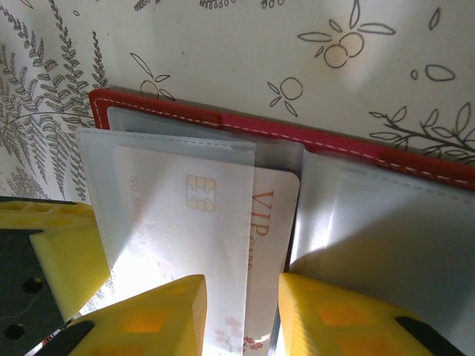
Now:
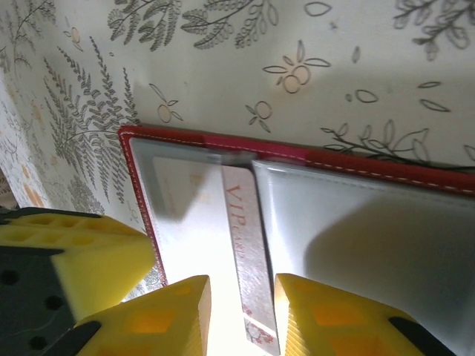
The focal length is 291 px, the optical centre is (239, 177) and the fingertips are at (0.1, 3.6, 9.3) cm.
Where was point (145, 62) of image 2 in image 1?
[126, 25]
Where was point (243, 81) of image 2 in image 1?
[267, 52]
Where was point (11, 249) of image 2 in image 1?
out of view
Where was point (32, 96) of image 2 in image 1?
out of view
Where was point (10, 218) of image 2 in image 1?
out of view
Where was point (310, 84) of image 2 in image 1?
[363, 57]
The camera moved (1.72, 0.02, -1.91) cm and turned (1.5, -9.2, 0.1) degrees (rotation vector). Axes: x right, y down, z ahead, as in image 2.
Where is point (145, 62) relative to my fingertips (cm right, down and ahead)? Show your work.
Same point in image 1: (126, 25)
Lens distortion: small
Without the rotation = (126, 25) rotated by (-1.5, 9.2, -0.1) degrees = (178, 42)
Disparity in x = 178 - 145 = 33 px
Pixels from centre = 178 - 239 = -61 px
Depth = (focal length * move right - pixels from centre * move ahead) / disparity = (291 * 1.72 - (-61) * (-1.91)) / 33 = (500.52 - 116.51) / 33 = 384.01 / 33 = 11.6 cm
Right of the camera = (x - centre x) * depth / focal length = (145 - 239) * 11.6 / 291 = -3.7 cm
Down from the camera = (y - centre y) * depth / focal length = (62 - 177) * 11.6 / 291 = -4.6 cm
From the fingertips = (right, down, depth) - fingertips = (-3.7, -4.6, 11.6) - (0.1, 3.6, 9.3) = (-3.8, -8.2, 2.3) cm
If I closed now, would that point be between the fingertips? no
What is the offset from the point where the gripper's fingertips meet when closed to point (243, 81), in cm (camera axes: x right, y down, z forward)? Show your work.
Same point in image 1: (267, 52)
Lens distortion: small
Without the rotation = (267, 52) rotated by (-1.5, 9.2, -0.1) degrees = (315, 57)
Disparity in x = 315 - 243 = 72 px
Pixels from centre = 315 - 239 = 76 px
Depth = (focal length * move right - pixels from centre * move ahead) / disparity = (291 * 1.72 - 76 * (-1.91)) / 72 = (500.52 - (-145.16)) / 72 = 645.68 / 72 = 9.0 cm
Right of the camera = (x - centre x) * depth / focal length = (243 - 239) * 9.0 / 291 = 0.1 cm
Down from the camera = (y - centre y) * depth / focal length = (81 - 177) * 9.0 / 291 = -3.0 cm
From the fingertips = (right, down, depth) - fingertips = (0.1, -3.0, 9.0) - (0.1, 3.6, 9.3) = (0.0, -6.6, -0.3) cm
If I closed now, would that point be between the fingertips? no
